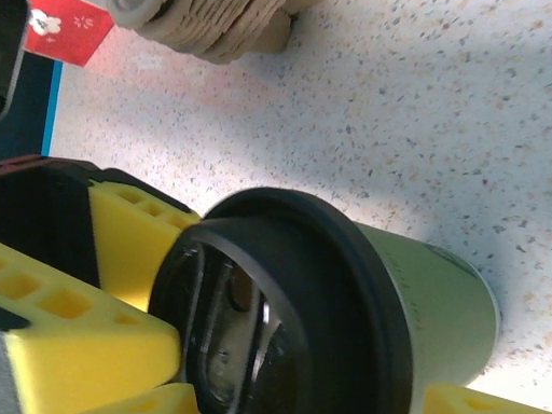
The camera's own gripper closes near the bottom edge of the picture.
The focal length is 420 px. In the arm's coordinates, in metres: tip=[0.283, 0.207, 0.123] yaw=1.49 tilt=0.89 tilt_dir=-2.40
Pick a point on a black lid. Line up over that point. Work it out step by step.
Black lid: at (280, 297)
Spot straight below the gripper: (308, 403)
Gap right in the picture ≈ 0.003 m
Gap up in the picture ≈ 0.024 m
Picture right, in the arm's axes = (cos(yaw), sin(yaw)) = (cos(1.49), sin(1.49)) = (0.081, 0.997)
Picture up, in the arm's axes = (-sin(yaw), cos(yaw)) = (-0.997, 0.081)
Move = gap right · picture right + gap up · picture up = 0.003 · (0.081, 0.997) + 0.024 · (-0.997, 0.081) = (-0.024, 0.005) m
Target = tip + move = (0.283, 0.207) + (-0.024, 0.005) = (0.259, 0.212) m
Length of the move = √((-0.024)² + 0.005²) = 0.025 m
Already lined up (within 0.02 m)? 0.025 ≥ 0.02, so no
